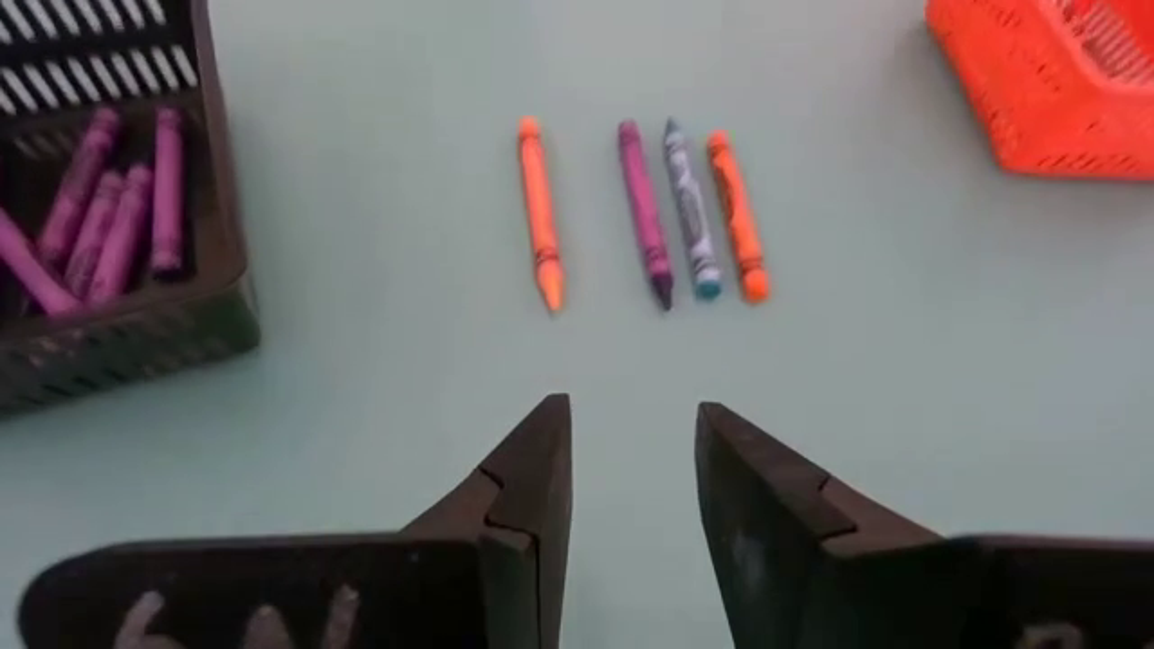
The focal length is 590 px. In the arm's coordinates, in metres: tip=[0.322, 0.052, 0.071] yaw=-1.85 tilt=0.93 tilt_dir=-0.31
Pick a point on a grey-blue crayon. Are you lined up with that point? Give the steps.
Grey-blue crayon: pixel (687, 190)
Spot straight below the gripper: (611, 525)
Offset right in the picture ≈ 0.032 m
Offset up in the picture ≈ 0.129 m
Picture right, in the arm's axes = (cos(yaw), sin(yaw)) = (cos(-1.85), sin(-1.85)) = (-0.276, -0.961)
Picture up, in the arm's axes = (-sin(yaw), cos(yaw)) = (0.961, -0.276)
Move = offset right × picture right + offset up × picture up = 0.032 × (-0.276, -0.961) + 0.129 × (0.961, -0.276) = (0.115, -0.066) m
Target = tip + move = (0.322, 0.052) + (0.115, -0.066) = (0.437, -0.014) m
Length of the move = √(0.115² + (-0.066)²) = 0.133 m
Lined up (within 0.02 m)? 0.133 ≥ 0.02, so no
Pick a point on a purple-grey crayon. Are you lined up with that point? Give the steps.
Purple-grey crayon: pixel (121, 242)
Spot straight below the gripper: (611, 525)
Offset right in the picture ≈ -0.166 m
Offset up in the picture ≈ 0.085 m
Picture right, in the arm's axes = (cos(yaw), sin(yaw)) = (cos(-1.85), sin(-1.85)) = (-0.276, -0.961)
Picture up, in the arm's axes = (-sin(yaw), cos(yaw)) = (0.961, -0.276)
Move = offset right × picture right + offset up × picture up = -0.166 × (-0.276, -0.961) + 0.085 × (0.961, -0.276) = (0.128, 0.136) m
Target = tip + move = (0.322, 0.052) + (0.128, 0.136) = (0.450, 0.188) m
Length of the move = √(0.128² + 0.136²) = 0.187 m
Lined up (within 0.02 m)? 0.187 ≥ 0.02, so no
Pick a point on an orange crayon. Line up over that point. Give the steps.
Orange crayon: pixel (538, 201)
Spot straight below the gripper: (611, 525)
Offset right in the picture ≈ -0.027 m
Offset up in the picture ≈ 0.117 m
Picture right, in the arm's axes = (cos(yaw), sin(yaw)) = (cos(-1.85), sin(-1.85)) = (-0.276, -0.961)
Picture up, in the arm's axes = (-sin(yaw), cos(yaw)) = (0.961, -0.276)
Move = offset right × picture right + offset up × picture up = -0.027 × (-0.276, -0.961) + 0.117 × (0.961, -0.276) = (0.120, -0.006) m
Target = tip + move = (0.322, 0.052) + (0.120, -0.006) = (0.442, 0.046) m
Length of the move = √(0.120² + (-0.006)²) = 0.120 m
Lined up to begin with (within 0.02 m)? 0.120 ≥ 0.02, so no
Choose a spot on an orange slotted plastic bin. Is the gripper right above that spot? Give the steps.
Orange slotted plastic bin: pixel (1052, 56)
Spot straight below the gripper: (611, 525)
Offset right in the picture ≈ 0.183 m
Offset up in the picture ≈ 0.184 m
Picture right, in the arm's axes = (cos(yaw), sin(yaw)) = (cos(-1.85), sin(-1.85)) = (-0.276, -0.961)
Picture up, in the arm's axes = (-sin(yaw), cos(yaw)) = (0.961, -0.276)
Move = offset right × picture right + offset up × picture up = 0.183 × (-0.276, -0.961) + 0.184 × (0.961, -0.276) = (0.126, -0.227) m
Target = tip + move = (0.322, 0.052) + (0.126, -0.227) = (0.448, -0.175) m
Length of the move = √(0.126² + (-0.227)²) = 0.260 m
Lined up (within 0.02 m)? 0.260 ≥ 0.02, so no
